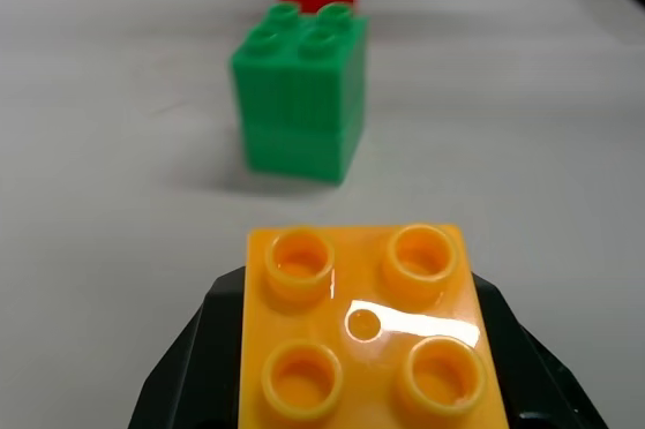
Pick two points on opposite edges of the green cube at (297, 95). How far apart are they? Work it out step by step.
Actual size ≈ 5.2 cm
Opposite edges: (295, 174), (300, 14)
Size in the image = √((300 − 295)² + (174 − 14)²) = 160 px
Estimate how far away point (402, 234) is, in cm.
7.0
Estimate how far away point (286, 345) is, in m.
0.06
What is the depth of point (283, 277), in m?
0.07
